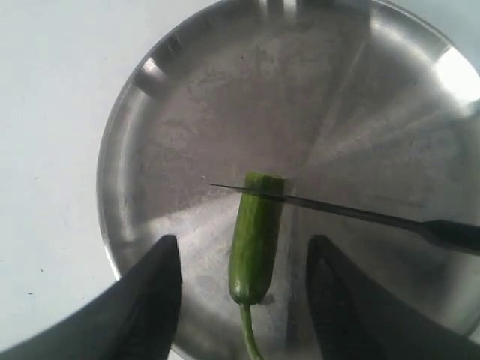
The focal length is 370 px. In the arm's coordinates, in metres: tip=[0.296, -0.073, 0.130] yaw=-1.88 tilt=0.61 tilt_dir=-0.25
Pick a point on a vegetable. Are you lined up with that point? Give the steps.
Vegetable: pixel (255, 239)
Where the gripper would land, going straight down: (248, 261)
Offset right in the picture ≈ 0.004 m
Offset up in the picture ≈ 0.012 m
Picture right, in the arm's axes = (cos(yaw), sin(yaw)) = (cos(-1.88), sin(-1.88)) = (-0.304, -0.953)
Picture up, in the arm's axes = (-sin(yaw), cos(yaw)) = (0.953, -0.304)
Move = offset right × picture right + offset up × picture up = 0.004 × (-0.304, -0.953) + 0.012 × (0.953, -0.304) = (0.010, -0.007) m
Goal = tip + move = (0.296, -0.073) + (0.010, -0.007) = (0.306, -0.080) m
Length of the move = √(0.010² + (-0.007)²) = 0.012 m
Lined up (within 0.02 m)? 0.012 < 0.02, so yes
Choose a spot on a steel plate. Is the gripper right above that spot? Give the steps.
Steel plate: pixel (224, 97)
Where the gripper would land, going straight down: (248, 261)
Offset right in the picture ≈ -0.017 m
Offset up in the picture ≈ 0.112 m
Picture right, in the arm's axes = (cos(yaw), sin(yaw)) = (cos(-1.88), sin(-1.88)) = (-0.304, -0.953)
Picture up, in the arm's axes = (-sin(yaw), cos(yaw)) = (0.953, -0.304)
Move = offset right × picture right + offset up × picture up = -0.017 × (-0.304, -0.953) + 0.112 × (0.953, -0.304) = (0.112, -0.018) m
Goal = tip + move = (0.296, -0.073) + (0.112, -0.018) = (0.408, -0.091) m
Length of the move = √(0.112² + (-0.018)²) = 0.113 m
Lined up (within 0.02 m)? 0.113 ≥ 0.02, so no
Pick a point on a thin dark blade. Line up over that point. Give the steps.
Thin dark blade: pixel (337, 210)
Where the gripper would land, going straight down: (248, 261)
Offset right in the picture ≈ 0.057 m
Offset up in the picture ≈ 0.032 m
Picture right, in the arm's axes = (cos(yaw), sin(yaw)) = (cos(-1.88), sin(-1.88)) = (-0.304, -0.953)
Picture up, in the arm's axes = (-sin(yaw), cos(yaw)) = (0.953, -0.304)
Move = offset right × picture right + offset up × picture up = 0.057 × (-0.304, -0.953) + 0.032 × (0.953, -0.304) = (0.013, -0.064) m
Goal = tip + move = (0.296, -0.073) + (0.013, -0.064) = (0.309, -0.137) m
Length of the move = √(0.013² + (-0.064)²) = 0.065 m
Lined up before moving (within 0.02 m)? 0.065 ≥ 0.02, so no
